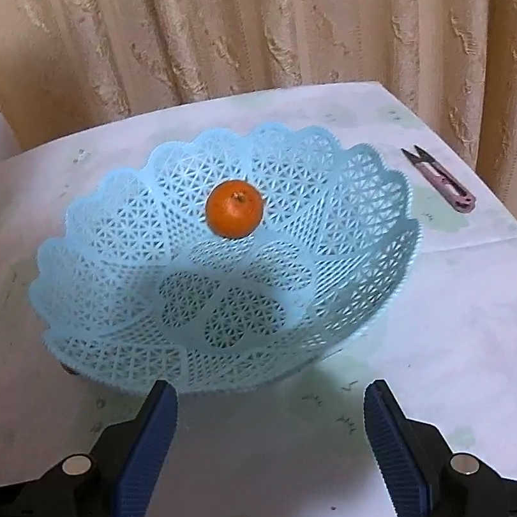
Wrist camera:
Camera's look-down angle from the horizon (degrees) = 43
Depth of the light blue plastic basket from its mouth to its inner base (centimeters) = 5.0
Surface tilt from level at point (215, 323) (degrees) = 1
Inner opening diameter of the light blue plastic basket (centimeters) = 20.0
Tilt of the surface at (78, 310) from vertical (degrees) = 34
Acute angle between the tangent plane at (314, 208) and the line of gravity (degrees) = 49
